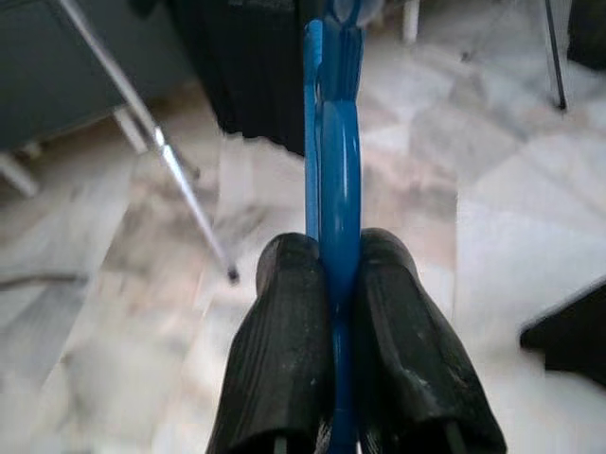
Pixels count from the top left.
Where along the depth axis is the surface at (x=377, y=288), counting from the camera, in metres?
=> 0.070m
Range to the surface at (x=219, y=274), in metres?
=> 0.944m
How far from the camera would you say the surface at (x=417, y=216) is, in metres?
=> 0.964m
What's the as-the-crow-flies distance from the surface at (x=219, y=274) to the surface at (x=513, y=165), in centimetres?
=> 82.4cm
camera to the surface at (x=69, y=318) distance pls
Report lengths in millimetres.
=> 935mm
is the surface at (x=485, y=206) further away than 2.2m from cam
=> no
